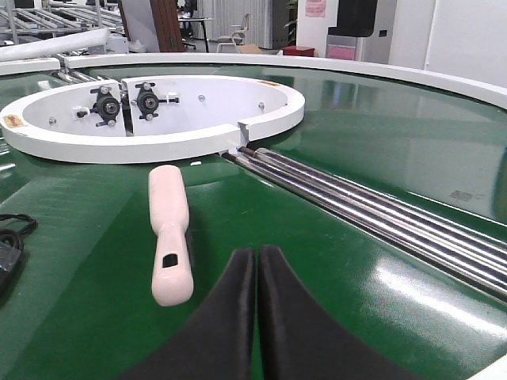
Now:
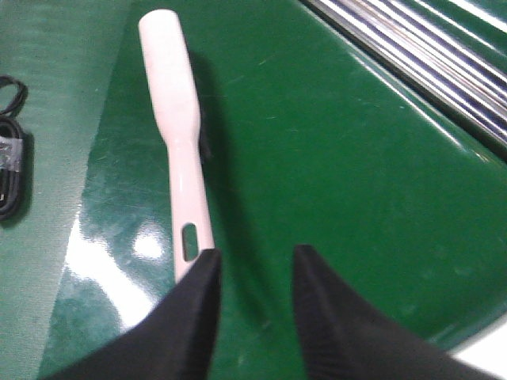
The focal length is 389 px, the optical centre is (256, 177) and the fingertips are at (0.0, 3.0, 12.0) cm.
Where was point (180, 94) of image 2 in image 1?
[174, 203]
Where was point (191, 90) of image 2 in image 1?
[184, 203]
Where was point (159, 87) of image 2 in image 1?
[157, 201]
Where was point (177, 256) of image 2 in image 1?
[157, 268]
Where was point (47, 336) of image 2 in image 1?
out of view
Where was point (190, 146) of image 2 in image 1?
[178, 227]
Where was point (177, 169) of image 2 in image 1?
[165, 235]
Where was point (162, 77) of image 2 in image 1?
[161, 196]
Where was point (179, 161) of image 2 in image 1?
[167, 232]
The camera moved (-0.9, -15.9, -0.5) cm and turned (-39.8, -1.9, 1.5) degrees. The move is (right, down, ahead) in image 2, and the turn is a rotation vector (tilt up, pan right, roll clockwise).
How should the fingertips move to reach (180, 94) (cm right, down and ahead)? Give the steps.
Match in image 1: (174, 203)
Lens distortion: small
With the camera's turn undone = (174, 203) rotated by (39.8, 1.9, -1.5) degrees = (167, -102)
Disparity in y = -102 - 94 = -196 px
Pixels from centre = -102 - 177 = -279 px
Depth = (focal length · move down - pixels from centre · move ahead) / disparity = (389 · (-15.9) - (-279) · (-0.5)) / (-196) = (-6185.1 - 139.5) / (-196) = -6324.6 / (-196) = 32.3 cm
Right of the camera = (x - centre x) · depth / focal length = (180 - 256) · 32.3 / 389 = -6.3 cm
Down from the camera = (y - centre y) · depth / focal length = (94 - 177) · 32.3 / 389 = -6.9 cm
From the fingertips = (right, down, depth) - fingertips = (-6.3, -6.9, 32.3) - (0.0, 3.0, 12.0) = (-6.3, -9.9, 20.3) cm
Between the fingers? no
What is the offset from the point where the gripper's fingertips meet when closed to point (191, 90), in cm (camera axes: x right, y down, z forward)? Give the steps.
Match in image 1: (184, 203)
Lens distortion: small
With the camera's turn undone = (184, 203) rotated by (39.8, 1.9, -1.5) degrees = (180, -102)
Disparity in y = -102 - 90 = -192 px
Pixels from centre = -102 - 177 = -279 px
Depth = (focal length · move down - pixels from centre · move ahead) / disparity = (389 · (-15.9) - (-279) · (-0.5)) / (-192) = (-6185.1 - 139.5) / (-192) = -6324.6 / (-192) = 32.9 cm
Right of the camera = (x - centre x) · depth / focal length = (191 - 256) · 32.9 / 389 = -5.5 cm
Down from the camera = (y - centre y) · depth / focal length = (90 - 177) · 32.9 / 389 = -7.4 cm
From the fingertips = (right, down, depth) - fingertips = (-5.5, -7.4, 32.9) - (0.0, 3.0, 12.0) = (-5.5, -10.4, 20.9) cm
Between the fingers? no
